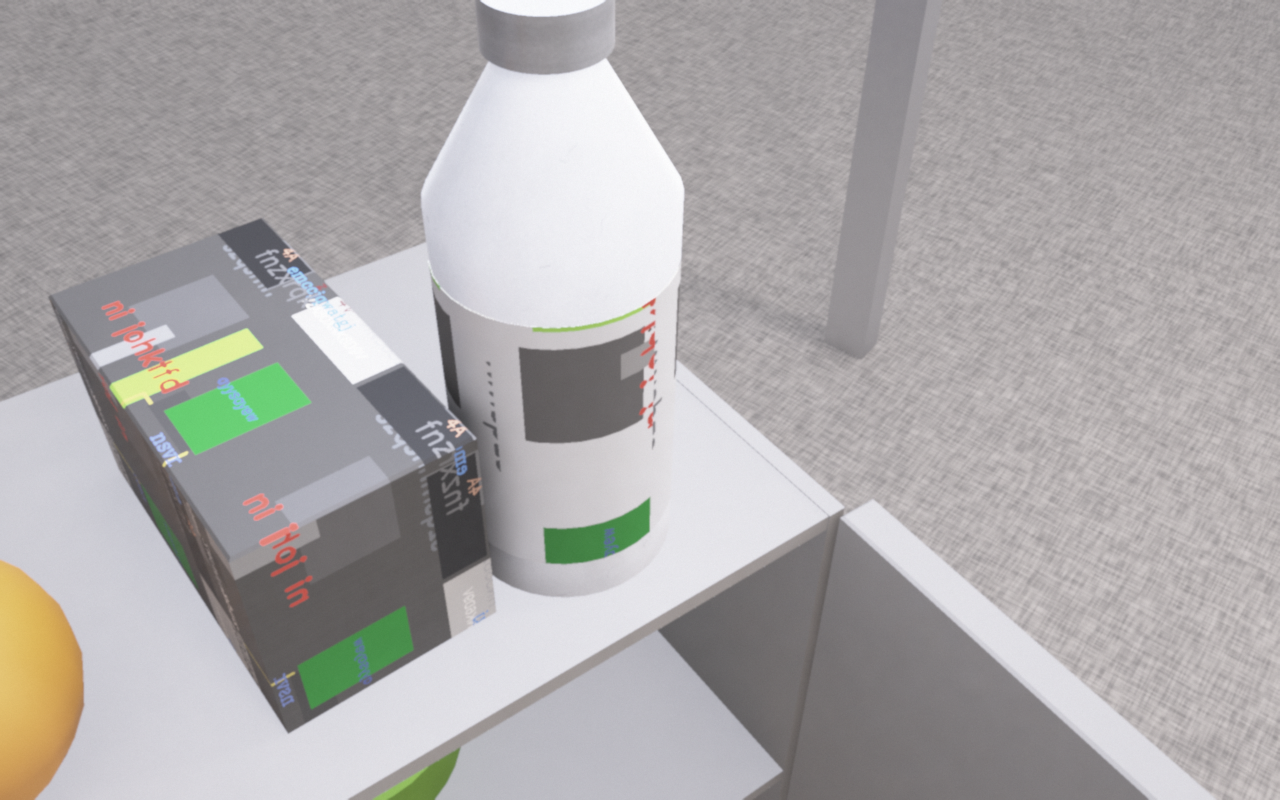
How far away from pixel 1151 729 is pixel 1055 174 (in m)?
1.48

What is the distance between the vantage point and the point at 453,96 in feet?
9.79

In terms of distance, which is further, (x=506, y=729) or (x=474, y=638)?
(x=506, y=729)

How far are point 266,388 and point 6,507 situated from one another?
124 millimetres

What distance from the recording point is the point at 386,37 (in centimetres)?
322.0

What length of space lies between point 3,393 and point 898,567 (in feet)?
7.16

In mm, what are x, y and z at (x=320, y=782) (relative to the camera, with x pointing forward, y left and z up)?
(299, 81, -96)

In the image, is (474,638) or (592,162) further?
(474,638)

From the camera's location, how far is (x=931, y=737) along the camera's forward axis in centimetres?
37.4

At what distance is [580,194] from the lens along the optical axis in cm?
26.1

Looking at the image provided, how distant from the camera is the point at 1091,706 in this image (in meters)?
0.32

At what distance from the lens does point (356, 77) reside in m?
3.05

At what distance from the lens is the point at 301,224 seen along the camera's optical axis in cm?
256.1

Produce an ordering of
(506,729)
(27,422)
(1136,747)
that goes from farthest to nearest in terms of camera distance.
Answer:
(506,729) → (27,422) → (1136,747)

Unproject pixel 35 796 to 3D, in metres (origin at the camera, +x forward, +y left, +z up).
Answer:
(0.279, 0.142, -0.093)

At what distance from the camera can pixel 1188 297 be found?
94.81 inches

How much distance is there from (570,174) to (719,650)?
0.869 feet

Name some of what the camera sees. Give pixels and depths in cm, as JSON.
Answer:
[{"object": "bottle", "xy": [559, 299], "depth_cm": 27.0}]
